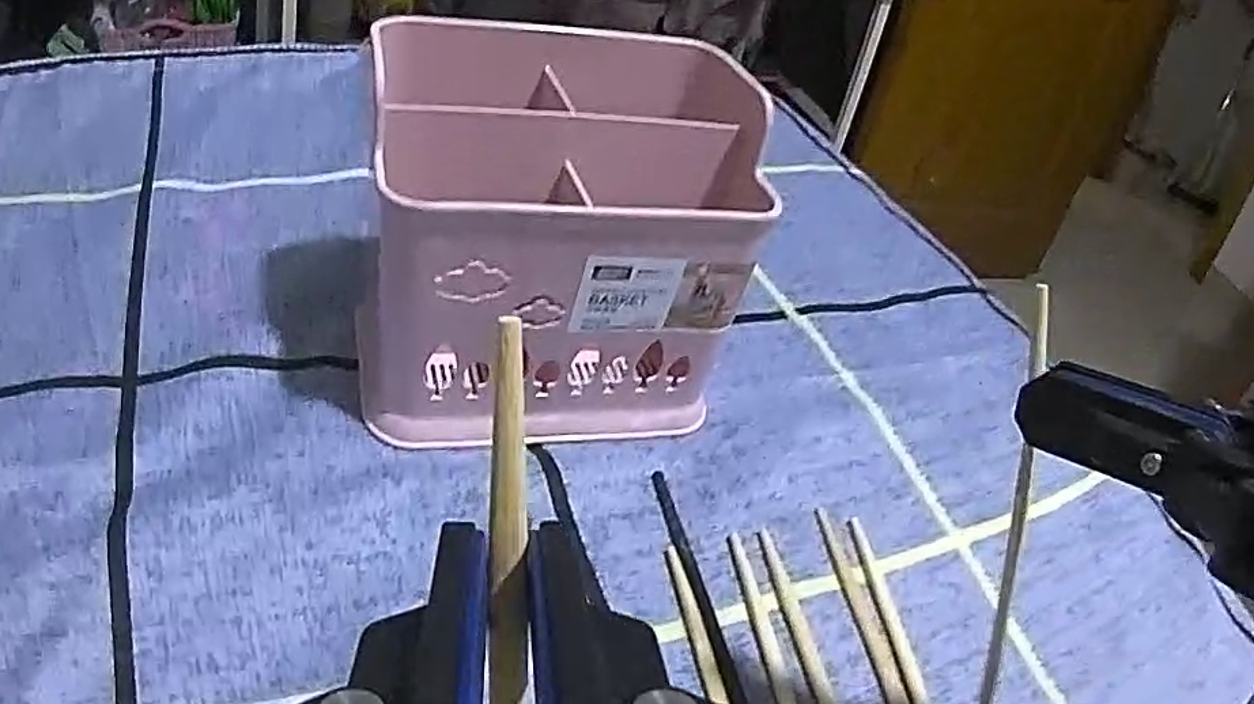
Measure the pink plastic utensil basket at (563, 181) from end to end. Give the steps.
Actual span ≈ 16.9 cm
Opposite edges: (562, 438), (579, 31)
Apparent span = √((579 - 562)² + (438 - 31)²) = 407 px
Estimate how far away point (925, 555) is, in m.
0.317
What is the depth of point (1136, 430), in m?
0.145
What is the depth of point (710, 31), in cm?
161.1
